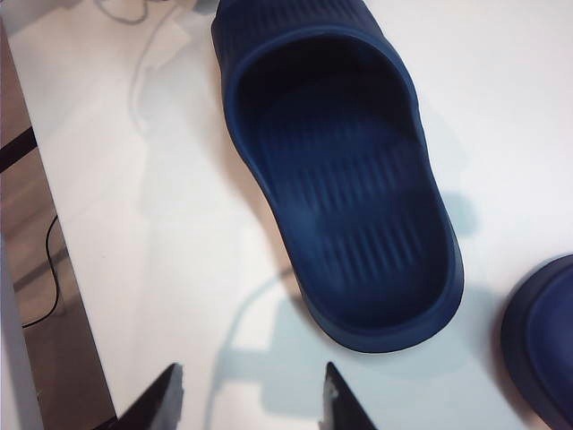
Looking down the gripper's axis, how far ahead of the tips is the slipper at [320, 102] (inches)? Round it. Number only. 7
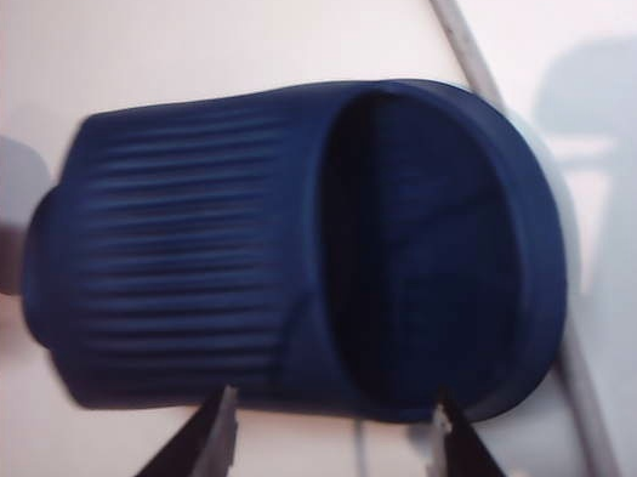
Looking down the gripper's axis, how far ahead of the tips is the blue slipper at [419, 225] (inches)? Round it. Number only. 3
